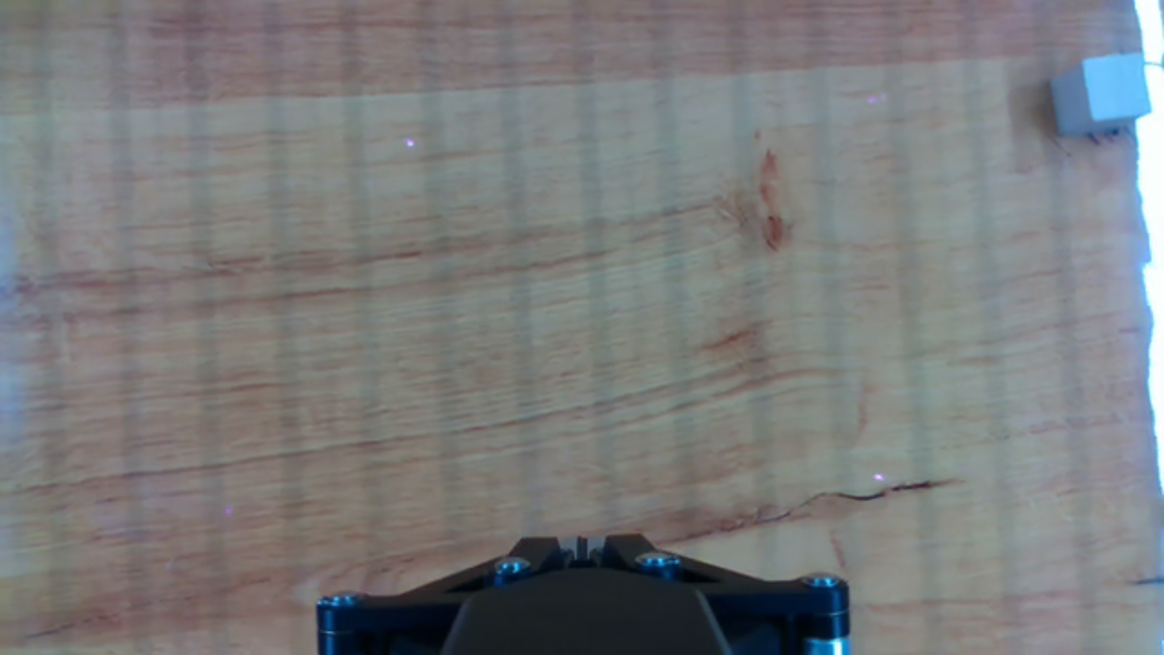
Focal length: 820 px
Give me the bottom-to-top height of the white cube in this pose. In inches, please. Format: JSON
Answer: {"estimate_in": 1.2}
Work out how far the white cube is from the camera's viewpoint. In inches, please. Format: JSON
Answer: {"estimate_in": 15.6}
